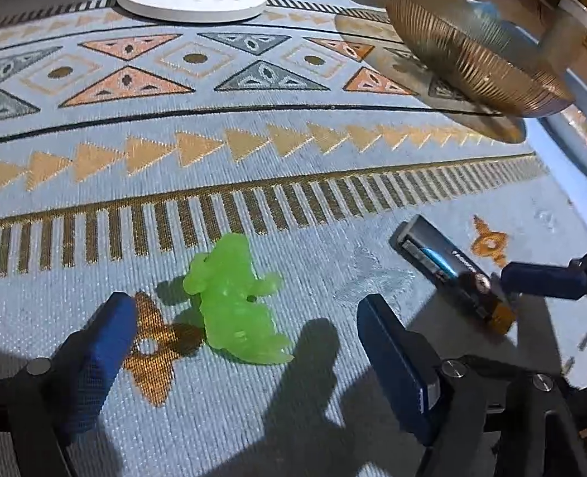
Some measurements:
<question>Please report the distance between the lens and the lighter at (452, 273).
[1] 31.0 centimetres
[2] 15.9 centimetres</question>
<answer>[2]</answer>
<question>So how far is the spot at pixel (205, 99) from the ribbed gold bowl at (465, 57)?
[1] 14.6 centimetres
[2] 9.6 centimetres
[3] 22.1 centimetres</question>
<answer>[3]</answer>
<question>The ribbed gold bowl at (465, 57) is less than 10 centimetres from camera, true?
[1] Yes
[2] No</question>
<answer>[2]</answer>
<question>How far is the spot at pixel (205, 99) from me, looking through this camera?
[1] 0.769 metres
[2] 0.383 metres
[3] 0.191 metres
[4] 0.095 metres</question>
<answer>[3]</answer>
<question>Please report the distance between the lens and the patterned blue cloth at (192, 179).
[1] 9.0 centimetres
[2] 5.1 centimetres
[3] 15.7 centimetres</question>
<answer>[3]</answer>
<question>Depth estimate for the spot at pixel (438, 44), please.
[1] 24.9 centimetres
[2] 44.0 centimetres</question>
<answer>[1]</answer>
